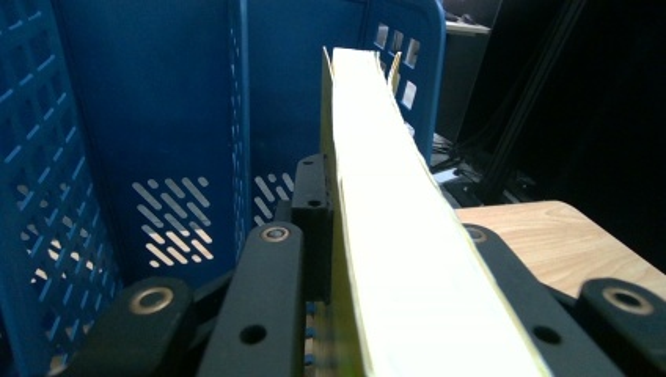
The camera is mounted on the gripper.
For this image, determine the depth of pixel x=520, y=115. Give it in inches. Answer in JSON.
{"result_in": 56.1}

Depth difference? pixel x=467, y=145 vs. pixel x=65, y=263. Give it in inches. Answer in JSON.
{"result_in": 66.7}

Pixel x=36, y=123 — depth (inches)? Answer in JSON.
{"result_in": 5.6}

Is the gap between the camera and pixel x=124, y=109 smaller than 4 in? Answer in JSON.
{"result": false}

Guess how far pixel x=509, y=186 is from the lens. Give it in inches. Answer in JSON.
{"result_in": 63.8}

